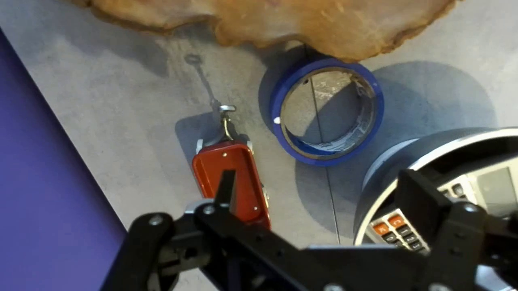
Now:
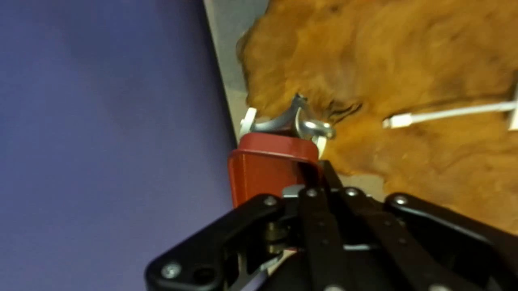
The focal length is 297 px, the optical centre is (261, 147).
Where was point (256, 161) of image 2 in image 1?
moved
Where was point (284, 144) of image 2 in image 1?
moved
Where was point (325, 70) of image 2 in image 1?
out of view
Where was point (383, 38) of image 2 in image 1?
out of view
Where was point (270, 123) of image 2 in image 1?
moved
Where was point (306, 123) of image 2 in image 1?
moved
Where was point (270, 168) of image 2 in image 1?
moved
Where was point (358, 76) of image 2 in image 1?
out of view
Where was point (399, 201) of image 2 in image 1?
on the gripper
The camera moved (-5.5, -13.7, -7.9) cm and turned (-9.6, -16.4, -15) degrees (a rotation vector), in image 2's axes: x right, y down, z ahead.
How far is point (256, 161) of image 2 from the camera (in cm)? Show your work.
Same point in image 1: it moved, so can't triangulate
Depth ≈ 16.5 cm
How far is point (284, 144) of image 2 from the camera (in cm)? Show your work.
Same point in image 1: it moved, so can't triangulate
Depth ≈ 14.9 cm
